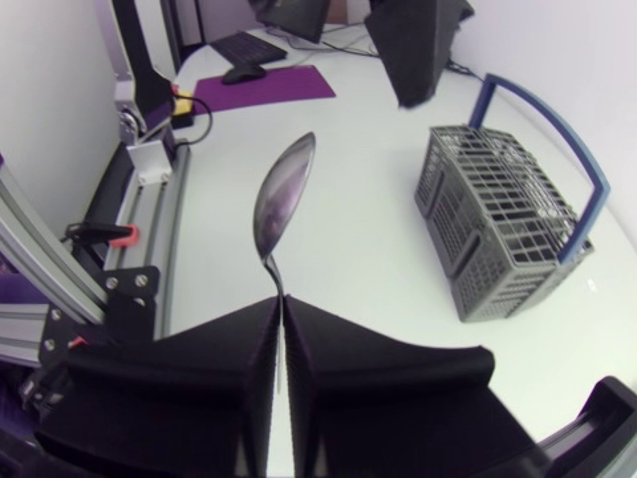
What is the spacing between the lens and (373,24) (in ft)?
0.387

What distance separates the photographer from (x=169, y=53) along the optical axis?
2117 millimetres

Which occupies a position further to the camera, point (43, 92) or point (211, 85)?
point (43, 92)

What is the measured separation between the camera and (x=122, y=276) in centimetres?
28.3

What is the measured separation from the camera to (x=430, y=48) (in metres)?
0.082

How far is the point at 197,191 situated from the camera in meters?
0.440

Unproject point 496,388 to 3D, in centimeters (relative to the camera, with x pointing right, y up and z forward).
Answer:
(20.1, -16.5, 26.1)

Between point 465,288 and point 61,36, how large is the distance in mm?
2182

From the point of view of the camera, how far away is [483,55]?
2.502 ft

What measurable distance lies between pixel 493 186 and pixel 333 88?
1.756 ft

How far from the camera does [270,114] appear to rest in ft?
1.948

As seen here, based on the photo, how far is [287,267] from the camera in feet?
1.177

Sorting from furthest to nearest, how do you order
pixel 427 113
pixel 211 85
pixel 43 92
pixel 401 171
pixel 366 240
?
pixel 43 92
pixel 211 85
pixel 427 113
pixel 401 171
pixel 366 240

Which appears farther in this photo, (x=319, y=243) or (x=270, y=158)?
(x=270, y=158)

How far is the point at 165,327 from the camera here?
286mm

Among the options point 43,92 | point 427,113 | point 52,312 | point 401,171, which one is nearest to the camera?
point 52,312

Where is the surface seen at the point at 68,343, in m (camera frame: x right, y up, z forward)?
(-0.248, -0.112, 0.214)

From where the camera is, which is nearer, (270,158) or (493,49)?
(270,158)

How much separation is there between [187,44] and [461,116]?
4421 millimetres

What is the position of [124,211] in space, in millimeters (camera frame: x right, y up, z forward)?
(-269, 36, 356)

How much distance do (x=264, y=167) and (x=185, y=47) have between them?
4426 millimetres

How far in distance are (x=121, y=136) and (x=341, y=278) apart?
36.1 centimetres

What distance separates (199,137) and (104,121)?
5.861 ft
